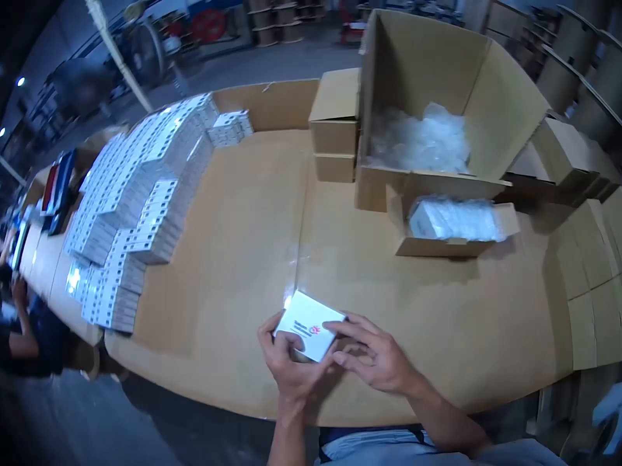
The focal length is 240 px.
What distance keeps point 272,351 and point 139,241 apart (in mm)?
436

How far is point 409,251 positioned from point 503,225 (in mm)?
222

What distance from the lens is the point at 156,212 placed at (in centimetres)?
51.9

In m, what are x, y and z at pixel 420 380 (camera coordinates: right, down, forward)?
(0.151, 0.212, 0.267)

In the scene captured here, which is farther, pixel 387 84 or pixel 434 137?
pixel 434 137

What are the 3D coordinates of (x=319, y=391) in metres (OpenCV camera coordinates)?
(0.010, 0.306, 0.389)

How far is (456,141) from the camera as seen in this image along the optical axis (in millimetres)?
553

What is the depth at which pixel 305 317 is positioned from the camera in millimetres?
349

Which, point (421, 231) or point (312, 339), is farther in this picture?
point (421, 231)

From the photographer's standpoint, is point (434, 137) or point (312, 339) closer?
point (312, 339)

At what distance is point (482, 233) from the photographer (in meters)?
0.386

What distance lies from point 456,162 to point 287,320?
510 mm

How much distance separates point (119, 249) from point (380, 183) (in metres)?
0.673

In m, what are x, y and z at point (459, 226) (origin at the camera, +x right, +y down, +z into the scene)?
(0.285, -0.012, 0.397)

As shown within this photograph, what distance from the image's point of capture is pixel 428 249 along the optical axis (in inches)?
18.65

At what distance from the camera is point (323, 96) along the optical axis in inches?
17.61

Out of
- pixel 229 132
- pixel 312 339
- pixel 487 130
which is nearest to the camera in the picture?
pixel 312 339

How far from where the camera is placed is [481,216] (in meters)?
0.399

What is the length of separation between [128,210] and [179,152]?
20.5cm

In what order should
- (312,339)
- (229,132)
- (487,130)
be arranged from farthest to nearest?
(229,132) → (487,130) → (312,339)

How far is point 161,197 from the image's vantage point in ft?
1.767

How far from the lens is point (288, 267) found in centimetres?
52.4

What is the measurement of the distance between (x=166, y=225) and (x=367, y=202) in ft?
1.584
